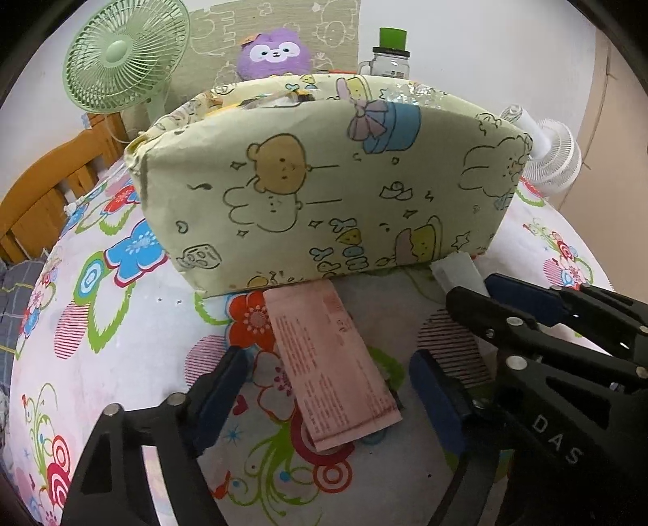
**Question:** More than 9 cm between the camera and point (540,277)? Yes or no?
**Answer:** Yes

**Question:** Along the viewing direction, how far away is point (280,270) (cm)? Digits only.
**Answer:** 12.6

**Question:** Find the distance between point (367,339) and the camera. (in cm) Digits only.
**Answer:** 12.6

